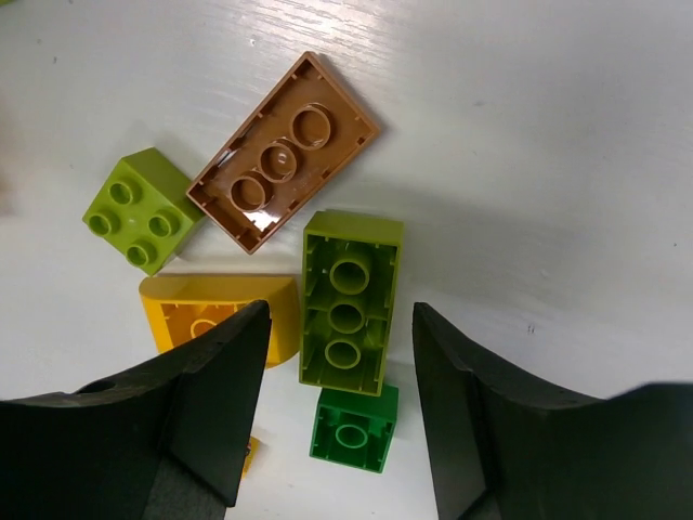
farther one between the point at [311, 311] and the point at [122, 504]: The point at [311, 311].
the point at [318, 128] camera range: 136 millimeters.
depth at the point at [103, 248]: 175 millimeters.
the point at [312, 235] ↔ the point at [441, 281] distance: 53 millimeters.
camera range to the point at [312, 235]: 138 millimeters.
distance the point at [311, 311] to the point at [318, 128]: 63 millimeters.
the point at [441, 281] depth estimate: 159 millimeters.
